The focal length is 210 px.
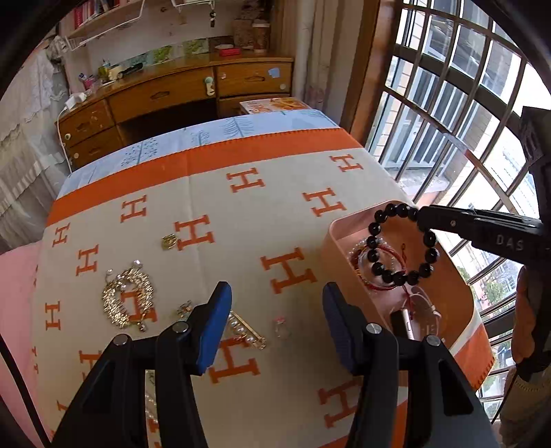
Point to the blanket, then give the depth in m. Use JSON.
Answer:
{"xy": [240, 206], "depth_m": 0.270}

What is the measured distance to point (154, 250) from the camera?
228mm

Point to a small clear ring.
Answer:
[281,326]

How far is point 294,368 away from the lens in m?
0.167

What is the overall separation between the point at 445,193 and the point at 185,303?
2.040 metres

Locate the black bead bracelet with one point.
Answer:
(401, 244)

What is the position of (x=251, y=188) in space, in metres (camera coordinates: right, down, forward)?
(-0.031, -0.063, 0.290)

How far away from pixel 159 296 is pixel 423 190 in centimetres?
78.3

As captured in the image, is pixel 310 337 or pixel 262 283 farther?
pixel 262 283

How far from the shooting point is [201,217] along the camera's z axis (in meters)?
0.259

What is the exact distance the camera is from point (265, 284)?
0.214 metres

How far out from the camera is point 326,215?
26.8 centimetres

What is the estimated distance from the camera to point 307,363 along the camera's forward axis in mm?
170

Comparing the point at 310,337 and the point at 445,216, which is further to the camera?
the point at 310,337

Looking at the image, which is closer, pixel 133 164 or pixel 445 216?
pixel 445 216

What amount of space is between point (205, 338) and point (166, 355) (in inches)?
0.73

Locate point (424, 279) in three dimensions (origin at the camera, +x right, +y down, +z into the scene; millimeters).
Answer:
(189, 58, 213)

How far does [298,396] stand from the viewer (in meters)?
0.151

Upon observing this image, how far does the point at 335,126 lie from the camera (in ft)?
1.367

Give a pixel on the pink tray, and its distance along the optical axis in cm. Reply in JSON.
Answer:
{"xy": [330, 248], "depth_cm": 20.4}

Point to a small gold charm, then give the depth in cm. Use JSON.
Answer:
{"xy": [169, 241], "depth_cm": 23.4}

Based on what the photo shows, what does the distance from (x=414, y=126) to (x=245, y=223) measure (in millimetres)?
1293
